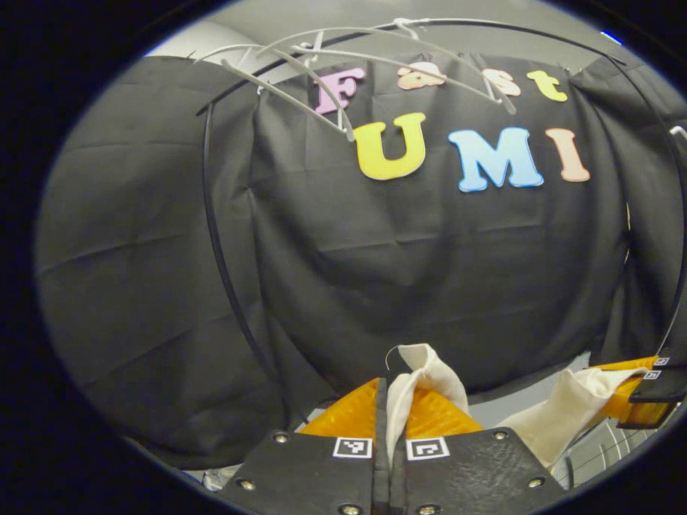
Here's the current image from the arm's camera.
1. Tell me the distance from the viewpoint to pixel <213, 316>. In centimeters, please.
~87.8 cm
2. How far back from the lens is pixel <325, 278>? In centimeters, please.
~85.7 cm
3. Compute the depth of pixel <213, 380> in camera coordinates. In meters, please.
~0.793 m
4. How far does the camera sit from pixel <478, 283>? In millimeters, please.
~651 mm
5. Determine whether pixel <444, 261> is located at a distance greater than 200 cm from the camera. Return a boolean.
false
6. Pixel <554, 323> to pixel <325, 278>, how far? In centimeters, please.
~88.1 cm
